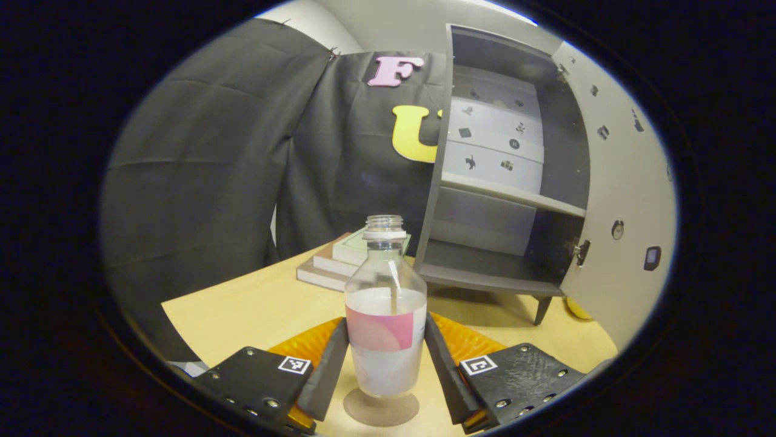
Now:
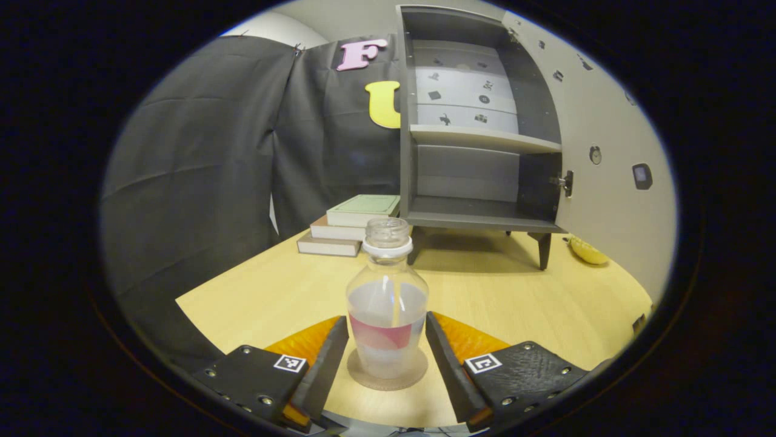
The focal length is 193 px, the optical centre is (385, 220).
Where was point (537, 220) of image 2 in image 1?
[543, 282]
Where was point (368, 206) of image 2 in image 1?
hidden
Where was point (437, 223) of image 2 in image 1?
[447, 281]
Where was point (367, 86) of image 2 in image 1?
[395, 108]
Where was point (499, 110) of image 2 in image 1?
[527, 158]
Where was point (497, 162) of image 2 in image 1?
[513, 214]
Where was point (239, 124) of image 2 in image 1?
[257, 125]
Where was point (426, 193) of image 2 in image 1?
[438, 238]
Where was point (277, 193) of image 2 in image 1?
[283, 206]
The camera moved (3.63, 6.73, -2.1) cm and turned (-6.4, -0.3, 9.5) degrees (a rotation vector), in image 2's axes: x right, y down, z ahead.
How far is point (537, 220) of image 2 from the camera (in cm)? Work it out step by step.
In image 1: (543, 282)
Lens distortion: too large to triangulate
Depth ~ 37.4 cm
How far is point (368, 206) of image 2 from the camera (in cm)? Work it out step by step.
In image 1: hidden, so can't triangulate
Depth ~ 58.7 cm
